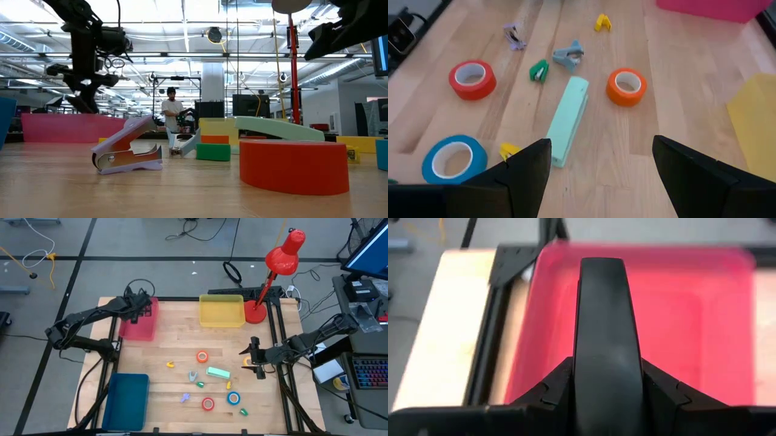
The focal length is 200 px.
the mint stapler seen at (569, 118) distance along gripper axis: 5.0 in.
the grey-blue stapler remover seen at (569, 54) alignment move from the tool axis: 1.4 in left and 1.0 in up.
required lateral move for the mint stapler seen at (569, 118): Left.
